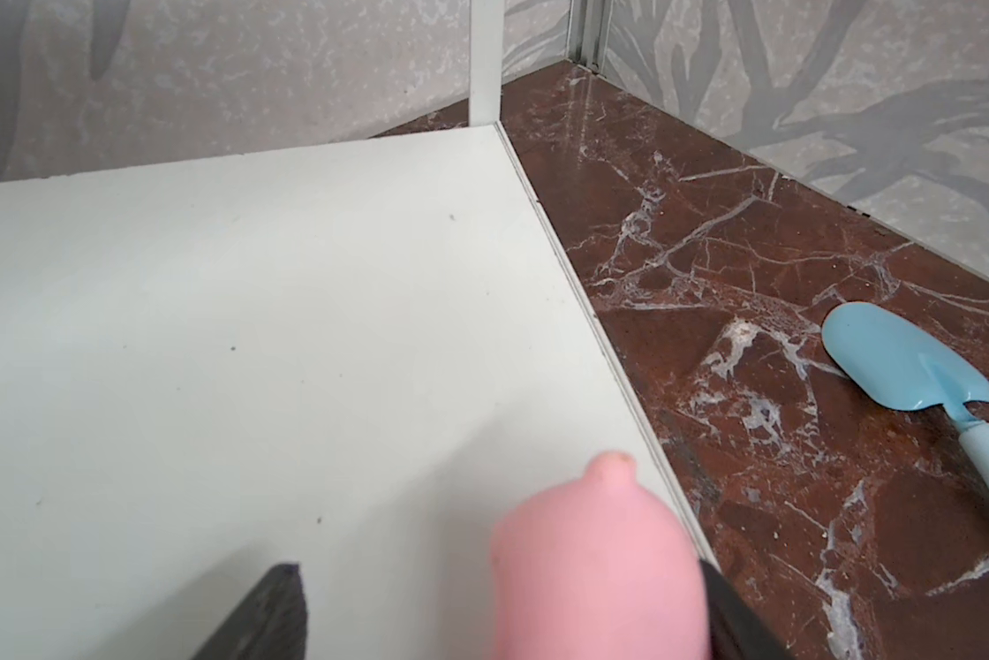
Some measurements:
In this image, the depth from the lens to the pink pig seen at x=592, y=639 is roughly 76 mm.
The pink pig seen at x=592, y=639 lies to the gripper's right.
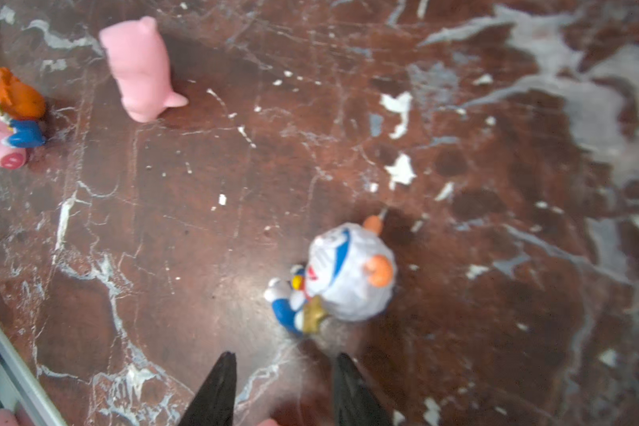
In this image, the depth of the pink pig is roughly 122 mm.
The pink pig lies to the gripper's left.
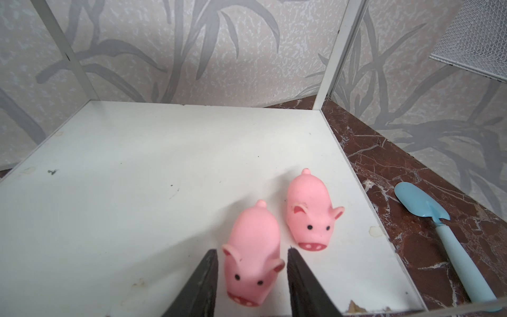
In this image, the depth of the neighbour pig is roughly 110 mm.
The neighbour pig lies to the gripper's right.
